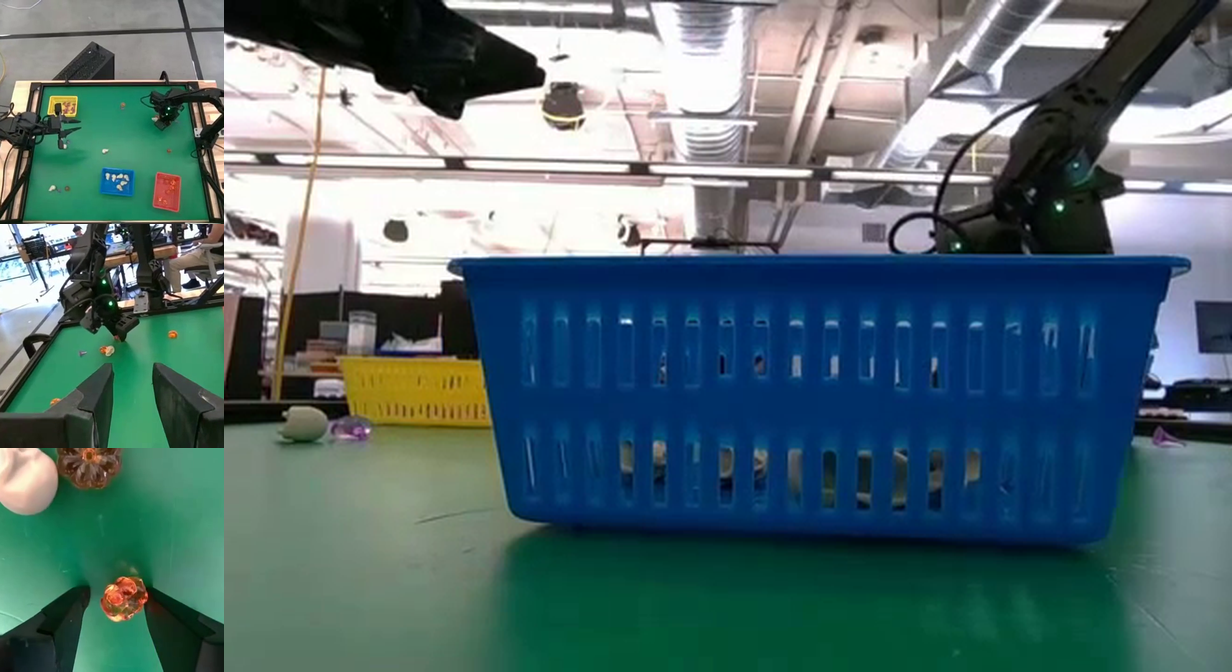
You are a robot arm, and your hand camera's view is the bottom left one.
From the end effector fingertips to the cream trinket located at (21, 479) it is 0.07m.
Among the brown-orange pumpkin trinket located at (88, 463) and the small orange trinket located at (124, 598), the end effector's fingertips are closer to the small orange trinket.
